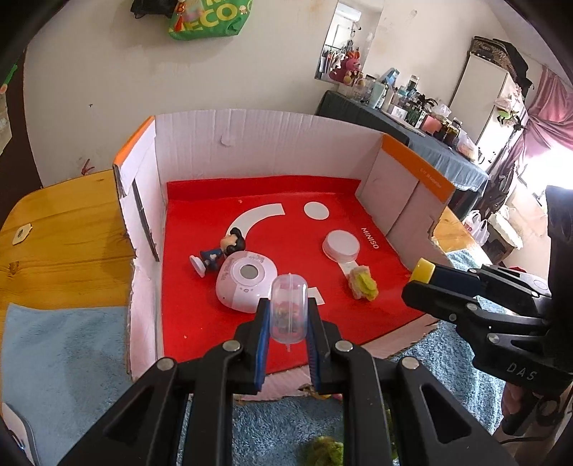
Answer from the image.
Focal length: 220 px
What's the camera's distance to the surface at (183, 174)?
=> Roughly 8 inches.
What is the distance between the camera and the surface at (108, 258)?
=> Roughly 7 inches.
Identify whichever of the surface at (394, 311) and the surface at (176, 312) lies farther from the camera.
=> The surface at (394, 311).
Find the depth of the surface at (225, 217).
=> Roughly 9 inches.
